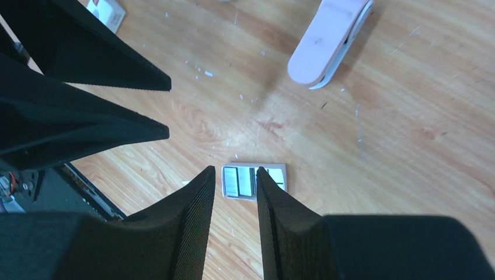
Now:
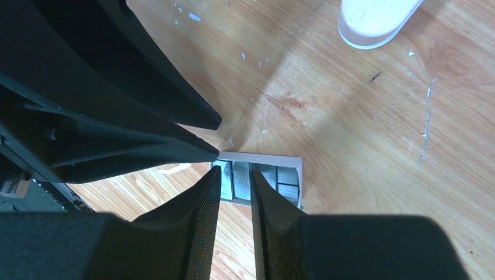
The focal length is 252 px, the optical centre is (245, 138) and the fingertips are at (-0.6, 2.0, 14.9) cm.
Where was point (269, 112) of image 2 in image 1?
[260, 132]
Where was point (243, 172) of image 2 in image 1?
[245, 175]
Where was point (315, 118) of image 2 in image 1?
[290, 134]
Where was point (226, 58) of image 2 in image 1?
[230, 99]
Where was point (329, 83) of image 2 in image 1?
[296, 111]
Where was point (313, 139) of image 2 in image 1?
[290, 149]
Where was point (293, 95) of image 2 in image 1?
[275, 120]
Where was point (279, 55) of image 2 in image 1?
[264, 95]
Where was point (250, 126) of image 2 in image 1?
[248, 143]
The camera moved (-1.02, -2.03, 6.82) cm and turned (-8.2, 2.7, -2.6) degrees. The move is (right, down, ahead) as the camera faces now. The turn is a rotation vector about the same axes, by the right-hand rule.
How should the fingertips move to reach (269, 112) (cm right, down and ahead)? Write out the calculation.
In image 1: (260, 132)
Lens distortion: small
Without the rotation = (260, 132) rotated by (8.2, -2.7, 2.6) degrees = (249, 96)
Shift in x = 249 - 269 = -20 px
Pixels from centre = 249 - 245 = 4 px
Depth = (focal length * move right - pixels from centre * move ahead) / shift = (252 * (-1.02) - 4 * 6.82) / (-20) = (-257.04 - 27.28) / (-20) = -284.32 / (-20) = 14.2 cm
Right of the camera = (x - centre x) * depth / focal length = (269 - 245) * 14.2 / 252 = 1.4 cm
Down from the camera = (y - centre y) * depth / focal length = (112 - 138) * 14.2 / 252 = -1.5 cm
From the fingertips = (right, down, depth) - fingertips = (1.4, -1.5, 14.2) - (-0.6, 2.0, 14.9) = (2.0, -3.5, -0.7) cm
Is that point where the fingertips would close? no
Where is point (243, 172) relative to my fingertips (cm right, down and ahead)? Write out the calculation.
In image 1: (245, 175)
Lens distortion: small
Without the rotation = (245, 175) rotated by (8.2, -2.7, 2.6) degrees = (232, 138)
Shift in y = 138 - 172 = -34 px
Pixels from centre = 138 - 138 = 0 px
Depth = (focal length * move down - pixels from centre * move ahead) / shift = (252 * (-2.03) - 0 * 6.82) / (-34) = (-511.56 - 0) / (-34) = -511.56 / (-34) = 15.0 cm
Right of the camera = (x - centre x) * depth / focal length = (243 - 245) * 15.0 / 252 = -0.1 cm
Down from the camera = (y - centre y) * depth / focal length = (172 - 138) * 15.0 / 252 = 2.0 cm
From the fingertips = (right, down, depth) - fingertips = (-0.1, 2.0, 15.0) - (-0.6, 2.0, 14.9) = (0.5, 0.0, 0.1) cm
Is that point where the fingertips would close? yes
